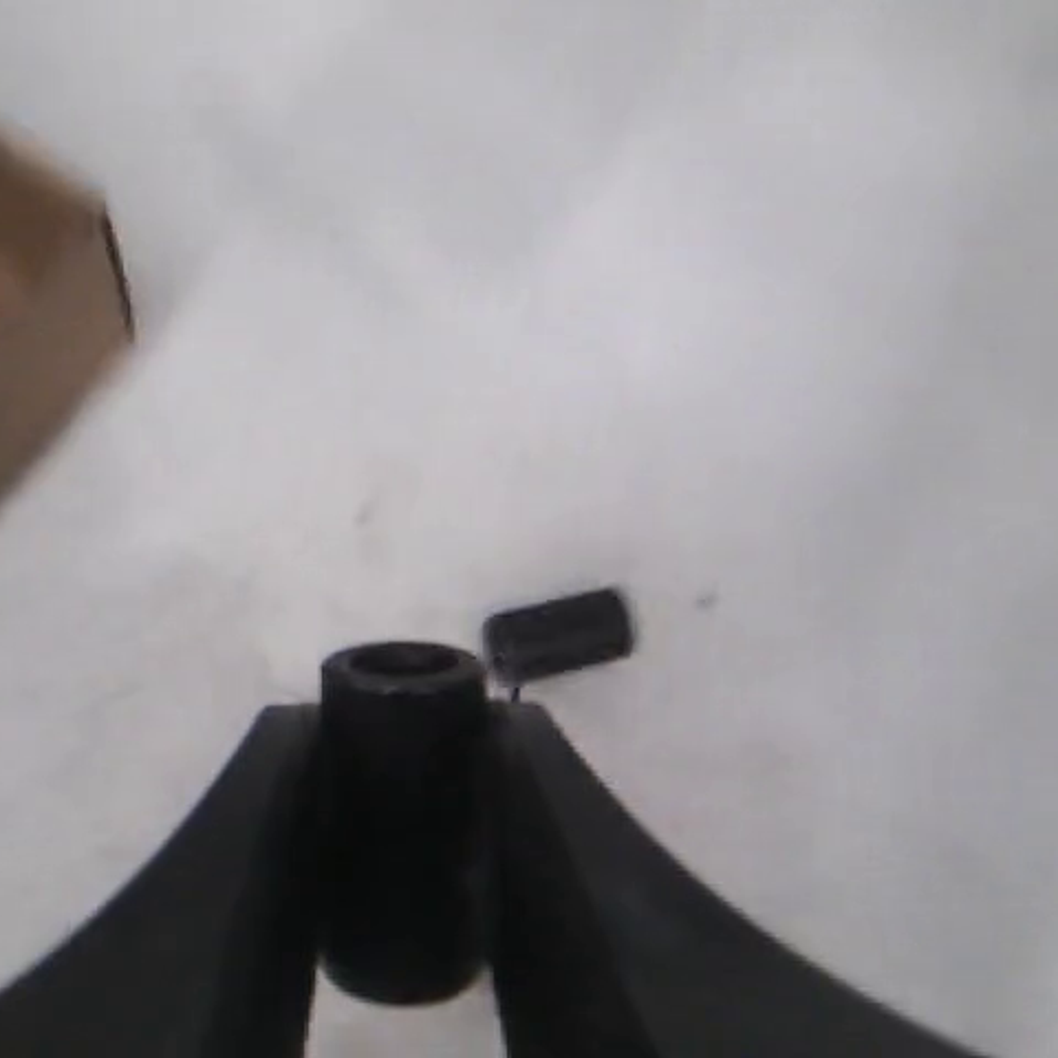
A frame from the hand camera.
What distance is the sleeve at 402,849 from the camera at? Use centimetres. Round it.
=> 10 centimetres
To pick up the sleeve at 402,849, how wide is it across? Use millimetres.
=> 16 millimetres
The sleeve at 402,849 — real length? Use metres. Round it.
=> 0.04 metres
